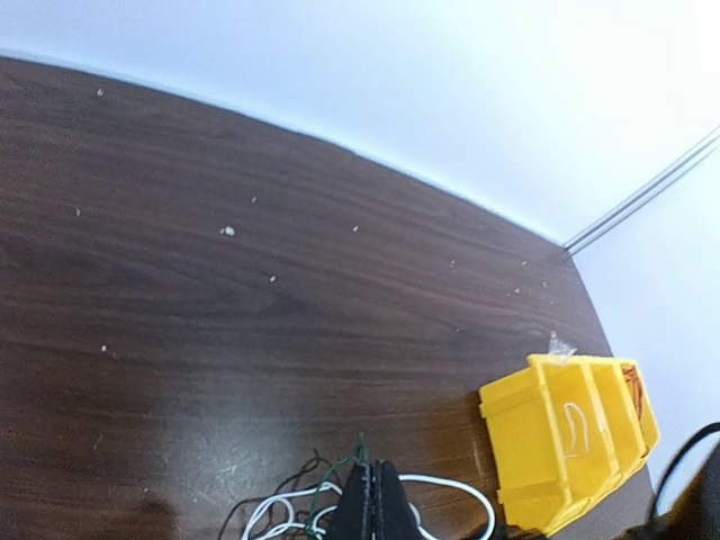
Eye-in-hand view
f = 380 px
depth of the surface at [169, 147]
Use cm. Format: JSON
Answer: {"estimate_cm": 30.5}
whats closer to the camera the surface at [469, 178] or the surface at [307, 82]
Format: JSON
Answer: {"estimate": "surface at [307, 82]"}
What's the depth to the surface at [245, 520] (cm)? Format: JSON
Answer: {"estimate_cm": 19.4}
